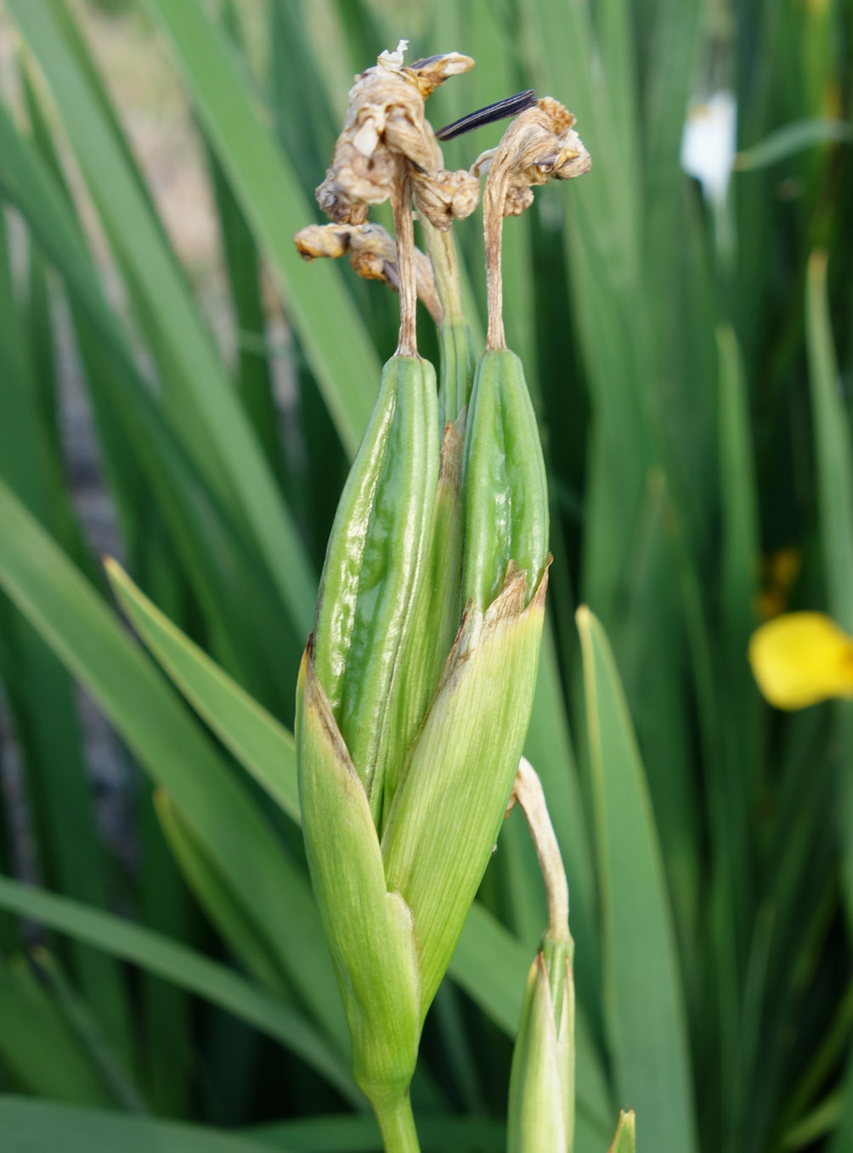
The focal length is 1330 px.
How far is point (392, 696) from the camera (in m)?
0.145
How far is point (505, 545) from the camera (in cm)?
14.2
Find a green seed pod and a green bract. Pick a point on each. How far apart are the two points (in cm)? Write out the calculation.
Green seed pod: at (376, 564), depth ≈ 14.1 cm
Green bract: at (356, 902), depth ≈ 14.4 cm
Difference across the image ≈ 3.7 cm
Depth difference = 14.4 − 14.1 = 0.3 cm
Straight-line distance = √(difference across the image² + depth difference²) = √(3.7² + 0.3²) = 3.7 cm
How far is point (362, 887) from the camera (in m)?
0.144
